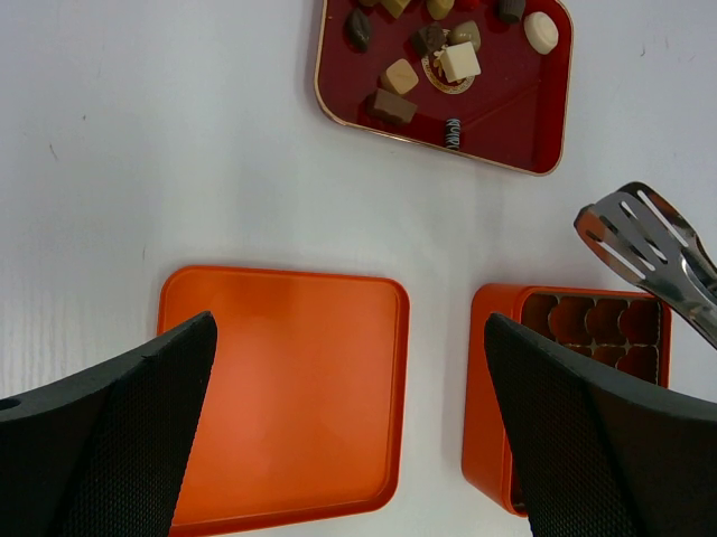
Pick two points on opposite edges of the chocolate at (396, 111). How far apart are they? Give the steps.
True span ≈ 3.6 cm
Edges: (369, 98), (411, 119)
Span in the image = √((411 - 369)² + (119 - 98)²) = 47 px
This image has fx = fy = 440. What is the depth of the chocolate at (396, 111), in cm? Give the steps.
Depth = focal length · true span / span in the image = 440 · 3.6 / 47 = 33.7 cm
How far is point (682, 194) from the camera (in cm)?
49.8
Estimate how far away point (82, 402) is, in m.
0.08
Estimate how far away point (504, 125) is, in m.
0.40
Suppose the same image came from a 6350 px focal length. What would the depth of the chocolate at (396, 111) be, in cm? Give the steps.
Depth = focal length · true span / span in the image = 6350 · 3.6 / 47 = 486.4 cm
